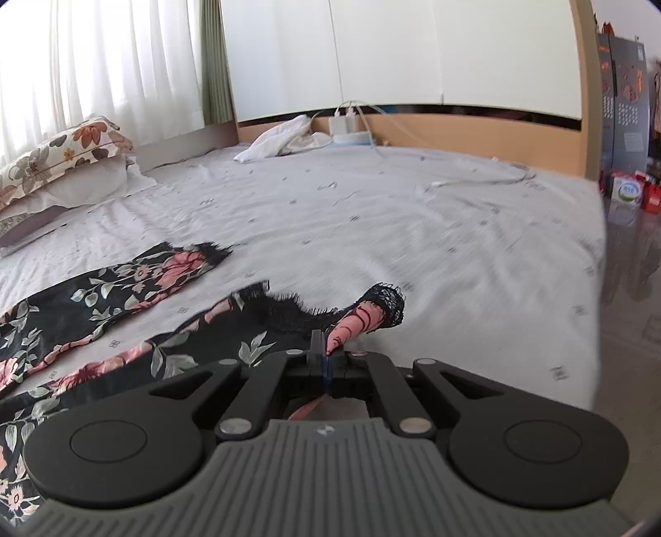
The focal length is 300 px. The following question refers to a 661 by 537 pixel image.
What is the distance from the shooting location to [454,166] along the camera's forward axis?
24.82 inches

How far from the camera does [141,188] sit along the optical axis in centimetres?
95.9

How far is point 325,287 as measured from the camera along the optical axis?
0.923 feet

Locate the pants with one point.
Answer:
(231, 331)

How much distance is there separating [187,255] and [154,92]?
4.814ft

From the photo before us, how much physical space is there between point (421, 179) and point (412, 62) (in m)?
0.44

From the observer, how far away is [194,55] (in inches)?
52.44

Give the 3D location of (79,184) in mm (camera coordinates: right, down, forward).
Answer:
(-897, -276, 819)

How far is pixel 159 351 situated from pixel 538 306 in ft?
0.95

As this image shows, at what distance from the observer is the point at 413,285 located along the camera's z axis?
0.27 metres

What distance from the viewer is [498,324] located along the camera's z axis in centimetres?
20.5

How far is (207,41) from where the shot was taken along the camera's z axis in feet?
4.31

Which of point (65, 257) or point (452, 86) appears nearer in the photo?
point (65, 257)

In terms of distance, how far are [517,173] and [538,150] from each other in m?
0.14

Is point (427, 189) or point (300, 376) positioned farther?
point (427, 189)

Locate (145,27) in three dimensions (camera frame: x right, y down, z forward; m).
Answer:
(-0.985, -1.262, 1.071)

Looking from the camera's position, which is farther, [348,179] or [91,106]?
[91,106]

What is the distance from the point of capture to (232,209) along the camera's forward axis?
21.26 inches
